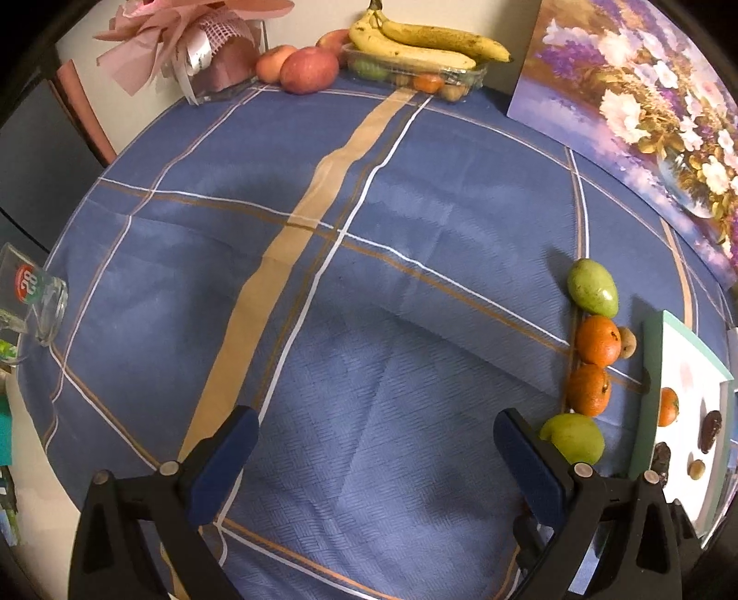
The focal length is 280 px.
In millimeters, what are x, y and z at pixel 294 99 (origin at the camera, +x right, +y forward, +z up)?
(-100, 263, 284)

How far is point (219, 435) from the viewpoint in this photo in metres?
0.079

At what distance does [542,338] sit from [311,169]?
227 mm

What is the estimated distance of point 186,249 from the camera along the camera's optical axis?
18.7cm

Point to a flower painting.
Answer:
(646, 106)

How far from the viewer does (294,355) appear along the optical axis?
166mm

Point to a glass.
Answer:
[32, 304]

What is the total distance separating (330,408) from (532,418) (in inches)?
5.13

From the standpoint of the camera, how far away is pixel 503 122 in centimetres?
26.0

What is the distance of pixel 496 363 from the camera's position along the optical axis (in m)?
0.169

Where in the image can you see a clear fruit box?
(401, 75)

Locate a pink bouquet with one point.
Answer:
(199, 41)

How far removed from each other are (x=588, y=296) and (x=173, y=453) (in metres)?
0.312

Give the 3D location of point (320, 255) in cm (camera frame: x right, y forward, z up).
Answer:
(-3.6, 18.7, 4.7)

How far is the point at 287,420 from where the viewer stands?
0.505ft

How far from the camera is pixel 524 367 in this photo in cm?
16.8

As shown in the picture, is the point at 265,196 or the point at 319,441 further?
the point at 265,196

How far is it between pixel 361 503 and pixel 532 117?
17.51 inches

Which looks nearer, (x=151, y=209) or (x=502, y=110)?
(x=151, y=209)

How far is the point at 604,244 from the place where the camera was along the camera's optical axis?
20.3 cm
